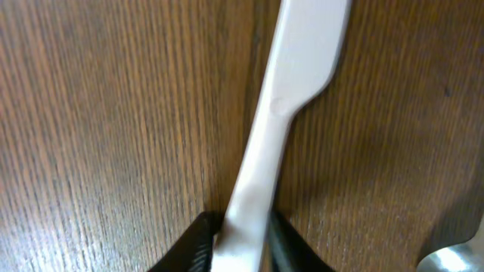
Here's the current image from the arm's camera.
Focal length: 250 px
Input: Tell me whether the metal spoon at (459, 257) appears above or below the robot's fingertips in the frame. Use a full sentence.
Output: The metal spoon at (459, 257) appears below the robot's fingertips in the frame.
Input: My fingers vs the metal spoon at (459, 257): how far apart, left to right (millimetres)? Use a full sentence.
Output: To line the gripper up with the metal spoon at (459, 257), it needs to move 102 mm right.
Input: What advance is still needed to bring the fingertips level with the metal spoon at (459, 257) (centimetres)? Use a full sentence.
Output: Projected onto the approach axis, the distance from the fingertips to the metal spoon at (459, 257) comes to 0.7 cm.
